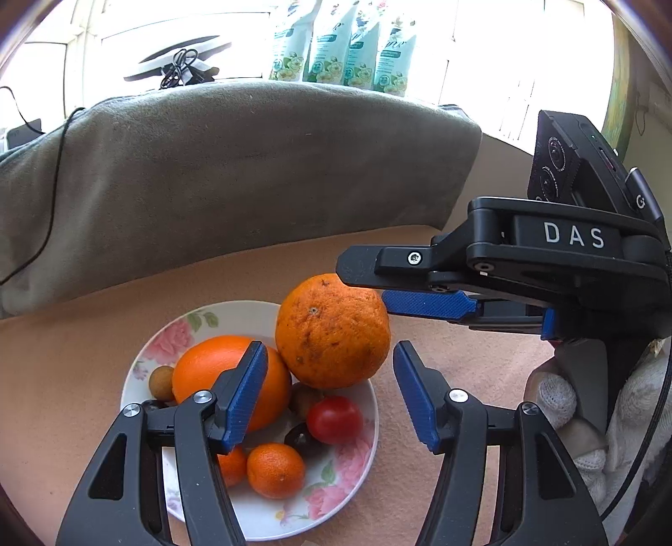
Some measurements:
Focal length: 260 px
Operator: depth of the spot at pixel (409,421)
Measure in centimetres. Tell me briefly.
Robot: The spot at pixel (409,421) lies at roughly 17.2 centimetres from the camera.
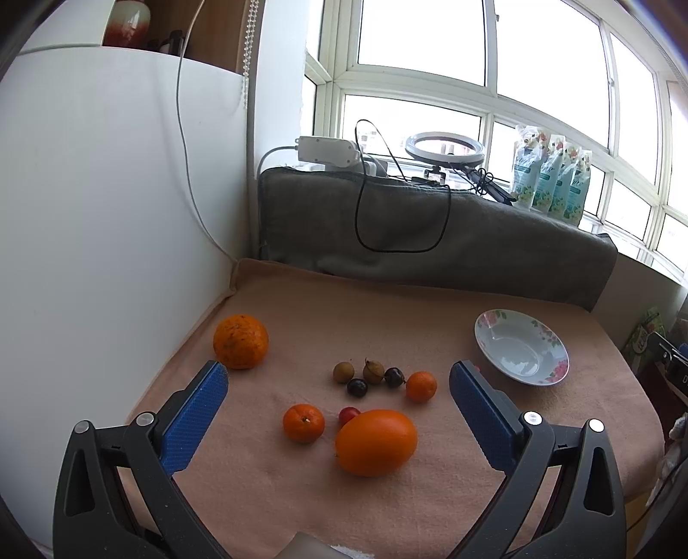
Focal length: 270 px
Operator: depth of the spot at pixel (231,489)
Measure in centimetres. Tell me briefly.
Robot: The spot at pixel (231,489) lies at roughly 17.2 centimetres from the camera.
